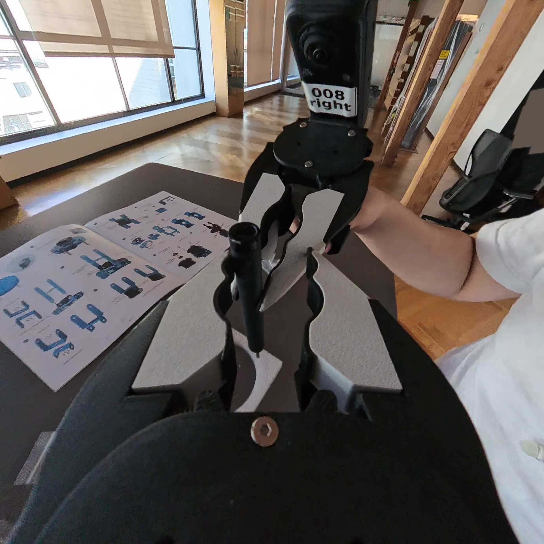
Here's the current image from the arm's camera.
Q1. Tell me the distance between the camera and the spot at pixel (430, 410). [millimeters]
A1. 57 mm.

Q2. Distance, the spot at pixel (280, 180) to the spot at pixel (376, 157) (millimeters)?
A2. 5072 mm.

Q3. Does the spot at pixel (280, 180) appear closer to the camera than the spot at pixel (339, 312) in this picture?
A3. No.

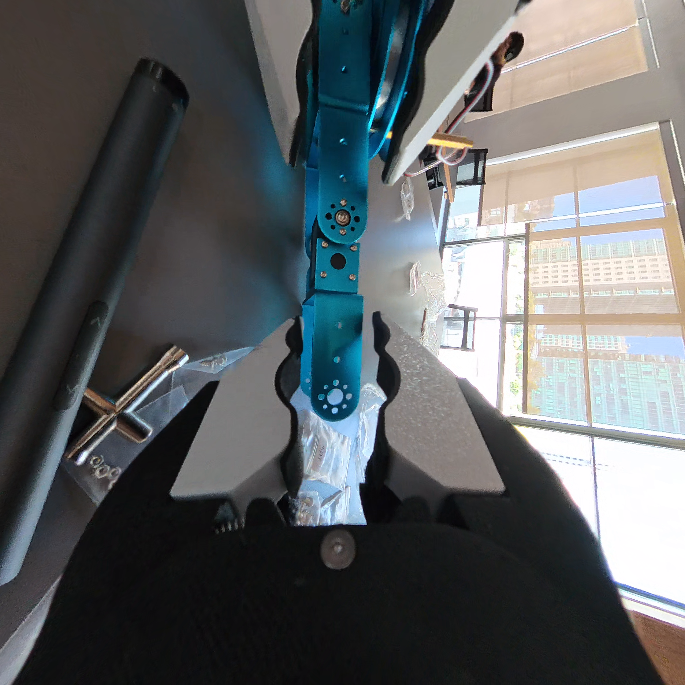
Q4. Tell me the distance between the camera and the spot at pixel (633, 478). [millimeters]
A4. 2551 mm.

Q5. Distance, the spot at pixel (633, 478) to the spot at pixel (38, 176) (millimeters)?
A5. 3792 mm.

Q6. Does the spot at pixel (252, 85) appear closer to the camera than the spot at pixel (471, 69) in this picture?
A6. No.

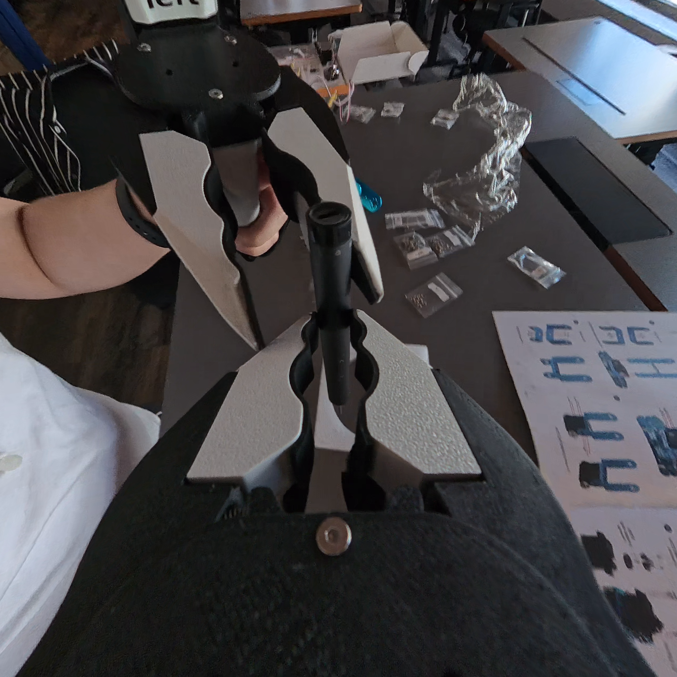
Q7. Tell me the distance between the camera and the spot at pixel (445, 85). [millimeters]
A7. 624 mm.

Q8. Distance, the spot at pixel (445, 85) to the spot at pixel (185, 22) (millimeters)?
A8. 706 mm.

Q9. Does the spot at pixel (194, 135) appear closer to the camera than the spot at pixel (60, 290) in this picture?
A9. Yes.

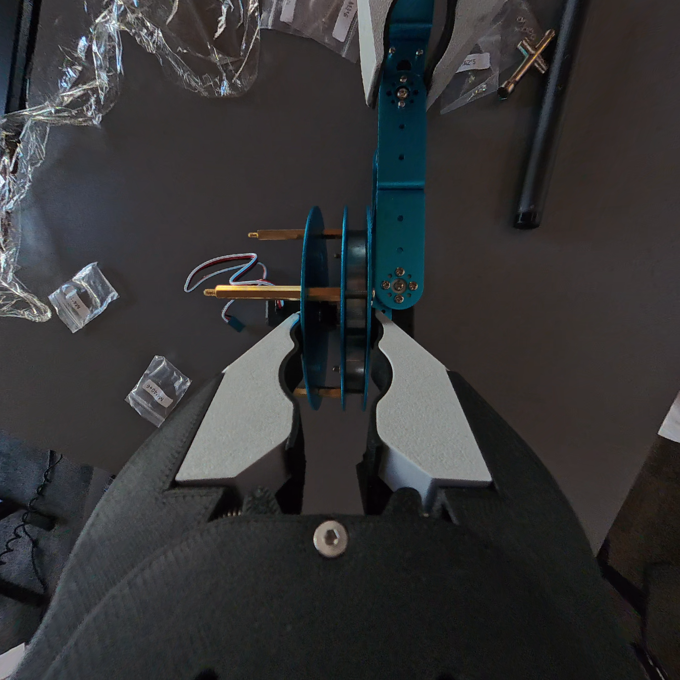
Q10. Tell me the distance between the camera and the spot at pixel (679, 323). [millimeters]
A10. 212 mm.

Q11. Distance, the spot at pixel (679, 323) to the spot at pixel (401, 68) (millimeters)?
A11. 265 mm.

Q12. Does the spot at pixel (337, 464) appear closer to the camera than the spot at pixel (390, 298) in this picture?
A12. No.

